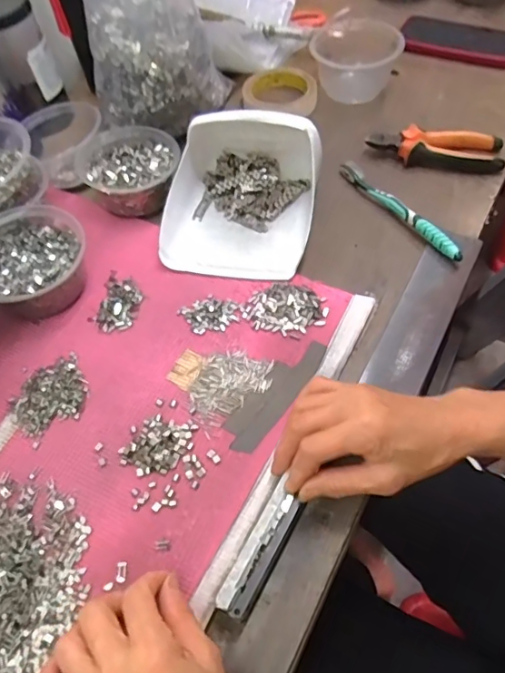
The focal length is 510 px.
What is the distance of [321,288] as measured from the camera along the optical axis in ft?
1.631

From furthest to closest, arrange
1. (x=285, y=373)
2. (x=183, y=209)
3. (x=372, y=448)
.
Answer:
(x=183, y=209) → (x=285, y=373) → (x=372, y=448)

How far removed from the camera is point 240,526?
1.259 feet

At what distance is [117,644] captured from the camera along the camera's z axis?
0.975ft

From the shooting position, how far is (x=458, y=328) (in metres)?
1.109

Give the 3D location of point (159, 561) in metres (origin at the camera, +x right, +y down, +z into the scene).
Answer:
(-0.068, 0.165, 0.373)

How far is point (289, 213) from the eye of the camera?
21.86 inches

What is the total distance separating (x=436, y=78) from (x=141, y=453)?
0.627 meters

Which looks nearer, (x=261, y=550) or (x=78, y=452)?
(x=261, y=550)

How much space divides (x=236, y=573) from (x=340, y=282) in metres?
0.283

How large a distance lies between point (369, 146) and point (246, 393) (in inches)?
13.92

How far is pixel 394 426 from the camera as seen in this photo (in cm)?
33.4

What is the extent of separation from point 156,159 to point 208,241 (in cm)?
11.8

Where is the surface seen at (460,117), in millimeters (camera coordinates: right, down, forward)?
(270, -284, 661)

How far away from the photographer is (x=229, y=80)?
2.303 feet

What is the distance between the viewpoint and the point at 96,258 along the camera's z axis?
1.785 ft

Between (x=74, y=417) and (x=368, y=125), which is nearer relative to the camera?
(x=74, y=417)

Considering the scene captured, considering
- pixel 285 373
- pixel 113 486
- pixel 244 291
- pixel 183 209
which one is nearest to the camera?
pixel 113 486

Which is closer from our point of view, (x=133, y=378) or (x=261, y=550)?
(x=261, y=550)

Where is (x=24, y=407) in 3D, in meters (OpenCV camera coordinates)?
(-0.200, 0.063, 0.449)

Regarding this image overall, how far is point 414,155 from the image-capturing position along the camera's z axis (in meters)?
0.585

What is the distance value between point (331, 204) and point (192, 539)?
382mm

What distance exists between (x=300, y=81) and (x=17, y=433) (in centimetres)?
56.6
